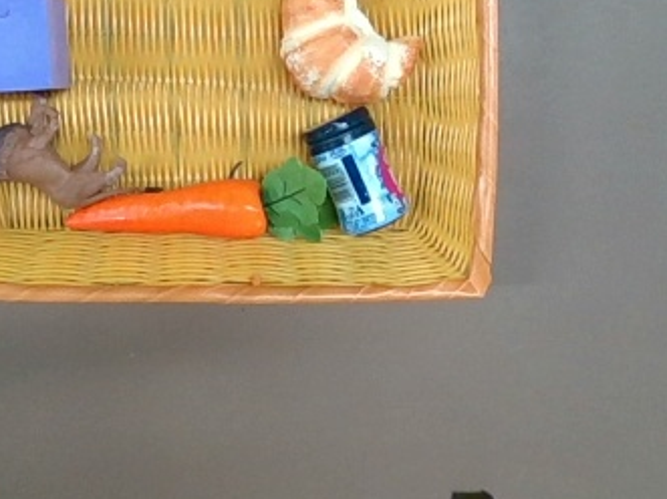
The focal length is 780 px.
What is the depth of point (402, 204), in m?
0.520
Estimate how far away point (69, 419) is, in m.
0.590
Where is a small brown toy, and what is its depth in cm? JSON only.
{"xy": [11, 153], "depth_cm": 52.8}
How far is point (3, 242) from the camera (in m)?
0.548
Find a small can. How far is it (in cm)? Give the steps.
Pixel: (345, 147)
Endpoints: (335, 120), (380, 227)
Size in the image = √((380 - 335)² + (227 - 120)²) = 116 px
True size ≈ 7.7 cm
Depth = focal length × true size / size in the image = 780 × 7.7 / 116 = 51.8 cm
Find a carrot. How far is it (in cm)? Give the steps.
Pixel: (224, 208)
Endpoints: (81, 208), (262, 208)
Size in the image = 262 - 81 = 181 px
True size ≈ 12.9 cm
Depth = focal length × true size / size in the image = 780 × 12.9 / 181 = 55.6 cm
